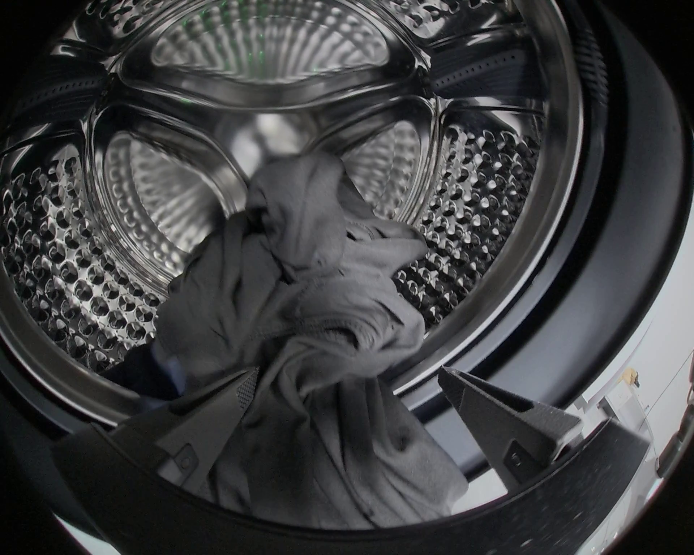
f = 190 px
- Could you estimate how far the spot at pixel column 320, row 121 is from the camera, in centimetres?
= 16.3
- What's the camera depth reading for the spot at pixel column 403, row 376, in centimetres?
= 13.0
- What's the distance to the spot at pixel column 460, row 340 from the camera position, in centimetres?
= 12.0
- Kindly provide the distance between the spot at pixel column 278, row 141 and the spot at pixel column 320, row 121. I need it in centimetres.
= 4.9
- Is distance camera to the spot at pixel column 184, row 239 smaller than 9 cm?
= Nope
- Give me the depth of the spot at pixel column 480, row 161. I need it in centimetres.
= 16.9
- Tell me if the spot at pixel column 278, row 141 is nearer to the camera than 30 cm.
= Yep
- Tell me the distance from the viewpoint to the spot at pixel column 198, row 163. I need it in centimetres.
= 15.4
